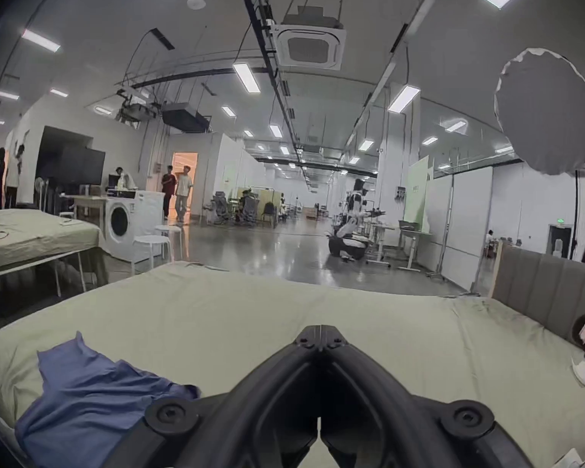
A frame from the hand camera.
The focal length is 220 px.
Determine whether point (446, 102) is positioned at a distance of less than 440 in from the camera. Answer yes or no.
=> yes
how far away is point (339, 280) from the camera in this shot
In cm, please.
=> about 277.1 cm
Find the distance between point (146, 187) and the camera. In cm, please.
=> about 603.7 cm
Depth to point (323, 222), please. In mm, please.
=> about 7348 mm
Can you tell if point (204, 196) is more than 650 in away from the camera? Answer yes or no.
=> no
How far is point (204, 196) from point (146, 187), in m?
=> about 2.076 m
